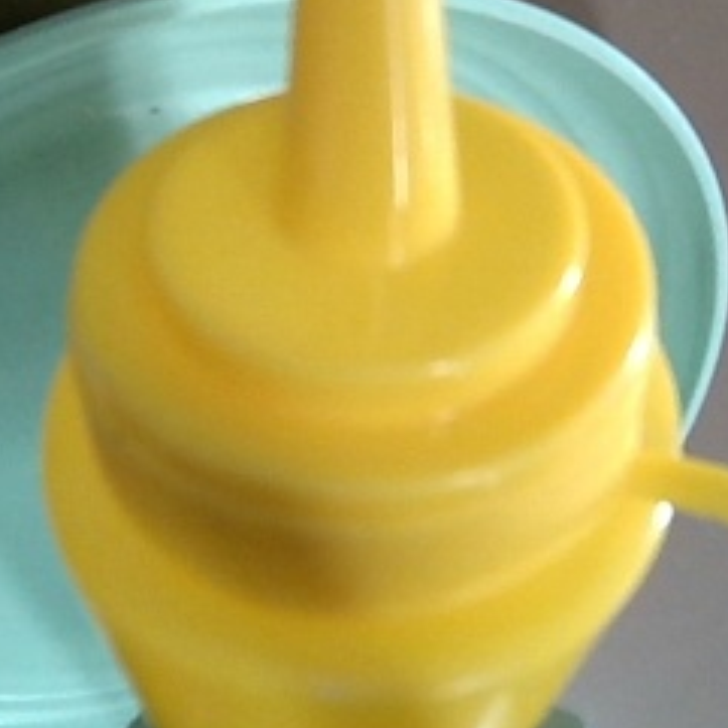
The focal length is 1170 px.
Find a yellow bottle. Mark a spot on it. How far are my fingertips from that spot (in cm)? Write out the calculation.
Where the fingertips would meet: at (383, 657), depth ≈ 16.4 cm
Yellow bottle: at (364, 394), depth ≈ 10.1 cm
Ahead = object depth − fingertip depth = 10.1 − 16.4 = -6.3 cm
Right of the fingertips ≈ 0.2 cm
Down from the fingertips ≈ -4.6 cm
Straight-line distance = √(ahead² + right² + down²) = √((-6.3)² + 0.2² + (-4.6)²) = 7.8 cm
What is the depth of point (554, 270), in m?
0.107
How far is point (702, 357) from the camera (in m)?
0.240
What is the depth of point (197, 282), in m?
0.102
